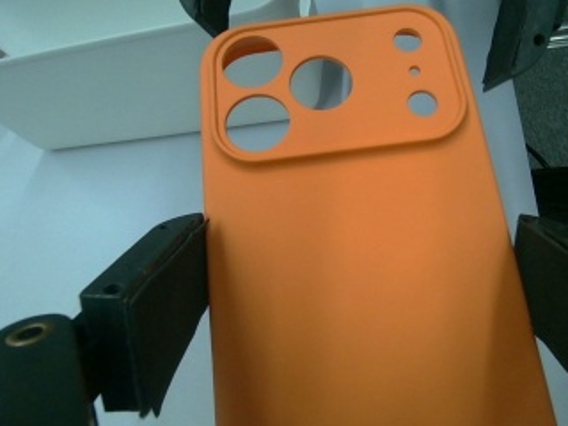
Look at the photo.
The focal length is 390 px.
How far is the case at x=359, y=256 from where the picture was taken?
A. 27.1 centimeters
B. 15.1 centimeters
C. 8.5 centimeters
C.
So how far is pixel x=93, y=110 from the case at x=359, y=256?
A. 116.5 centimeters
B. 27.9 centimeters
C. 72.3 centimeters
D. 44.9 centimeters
B.
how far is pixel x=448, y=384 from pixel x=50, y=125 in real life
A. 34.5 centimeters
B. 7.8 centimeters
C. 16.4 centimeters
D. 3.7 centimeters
A.
